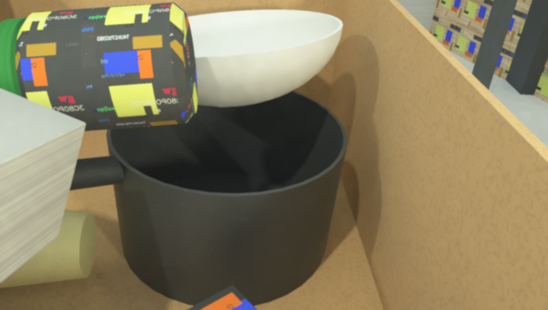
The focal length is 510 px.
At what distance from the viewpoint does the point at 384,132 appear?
43.3cm

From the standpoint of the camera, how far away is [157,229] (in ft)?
1.246

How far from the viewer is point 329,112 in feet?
1.539

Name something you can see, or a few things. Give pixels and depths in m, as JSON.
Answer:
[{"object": "bowl", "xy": [260, 67], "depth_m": 0.374}, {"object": "jar", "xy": [104, 64], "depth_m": 0.292}, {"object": "pot", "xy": [225, 227], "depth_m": 0.364}]

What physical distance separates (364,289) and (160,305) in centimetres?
17.2

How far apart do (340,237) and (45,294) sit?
0.265 meters

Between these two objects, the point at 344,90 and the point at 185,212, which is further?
the point at 344,90

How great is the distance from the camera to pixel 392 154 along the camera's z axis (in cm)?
41.0

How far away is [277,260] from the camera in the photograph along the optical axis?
0.397 metres

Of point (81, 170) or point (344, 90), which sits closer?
point (81, 170)

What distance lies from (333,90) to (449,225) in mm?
358

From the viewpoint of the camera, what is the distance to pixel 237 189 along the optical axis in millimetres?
545

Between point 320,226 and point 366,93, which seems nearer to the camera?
point 320,226

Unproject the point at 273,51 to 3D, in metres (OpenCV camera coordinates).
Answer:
(0.000, -0.075, 0.370)

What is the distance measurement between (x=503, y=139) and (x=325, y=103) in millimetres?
424

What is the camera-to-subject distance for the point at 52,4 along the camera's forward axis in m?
0.576

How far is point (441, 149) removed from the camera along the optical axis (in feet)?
1.045

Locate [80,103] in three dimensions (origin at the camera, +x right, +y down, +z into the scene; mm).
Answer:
(-114, -31, 300)
